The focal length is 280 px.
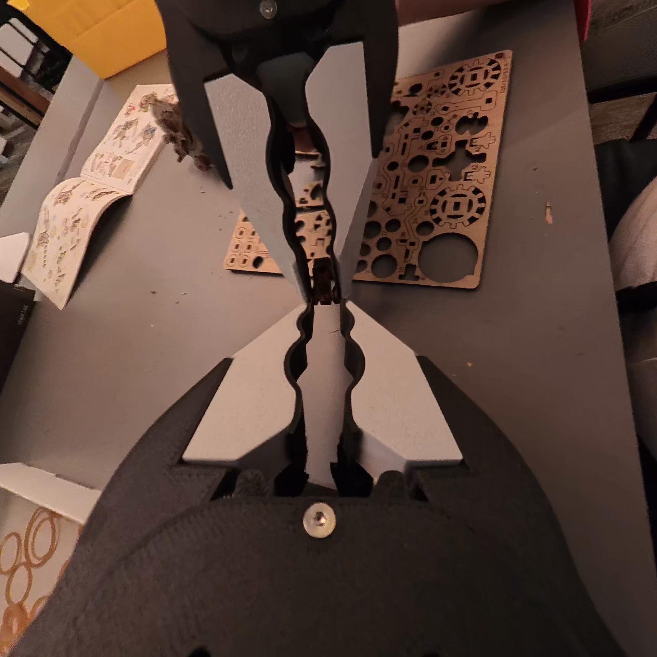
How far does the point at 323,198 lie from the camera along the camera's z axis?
5.00 inches

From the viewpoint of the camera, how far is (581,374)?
124mm

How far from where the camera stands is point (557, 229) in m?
0.144

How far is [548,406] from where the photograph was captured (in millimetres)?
125

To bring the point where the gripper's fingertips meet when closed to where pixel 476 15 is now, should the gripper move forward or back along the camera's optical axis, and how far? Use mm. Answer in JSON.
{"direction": "forward", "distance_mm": 48}

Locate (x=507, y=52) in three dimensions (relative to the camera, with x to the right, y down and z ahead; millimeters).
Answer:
(116, -178, 178)

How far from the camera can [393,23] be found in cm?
10.4

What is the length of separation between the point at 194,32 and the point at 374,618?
0.185 meters

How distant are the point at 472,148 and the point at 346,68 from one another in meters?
0.101

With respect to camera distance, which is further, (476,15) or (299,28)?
(476,15)

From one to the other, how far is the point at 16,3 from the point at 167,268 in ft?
1.470

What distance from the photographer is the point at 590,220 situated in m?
0.139

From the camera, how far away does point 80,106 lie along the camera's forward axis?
1.483 feet

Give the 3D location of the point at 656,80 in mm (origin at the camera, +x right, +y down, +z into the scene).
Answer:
(293, -221, 246)

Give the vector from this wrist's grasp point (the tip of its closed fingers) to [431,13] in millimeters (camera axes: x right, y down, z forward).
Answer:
(68, -192, 28)

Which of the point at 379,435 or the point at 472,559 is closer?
the point at 472,559

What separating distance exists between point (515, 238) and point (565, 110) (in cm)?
8.5

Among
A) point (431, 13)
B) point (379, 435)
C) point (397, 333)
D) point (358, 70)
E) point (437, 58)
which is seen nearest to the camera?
point (379, 435)

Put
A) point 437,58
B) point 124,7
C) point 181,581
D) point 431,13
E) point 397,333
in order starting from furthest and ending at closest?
point 124,7 → point 437,58 → point 431,13 → point 397,333 → point 181,581

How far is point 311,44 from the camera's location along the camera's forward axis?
110 mm

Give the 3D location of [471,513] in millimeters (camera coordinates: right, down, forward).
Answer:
(28, 36, 54)

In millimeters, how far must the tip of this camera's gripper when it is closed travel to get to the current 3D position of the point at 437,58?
209

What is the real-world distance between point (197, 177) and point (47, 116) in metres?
0.500

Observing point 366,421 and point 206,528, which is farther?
point 366,421

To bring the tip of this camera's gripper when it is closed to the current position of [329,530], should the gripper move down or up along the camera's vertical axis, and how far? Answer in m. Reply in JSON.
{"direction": "down", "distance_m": 0.052}

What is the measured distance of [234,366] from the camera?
3.60 inches

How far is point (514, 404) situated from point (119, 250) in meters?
0.368
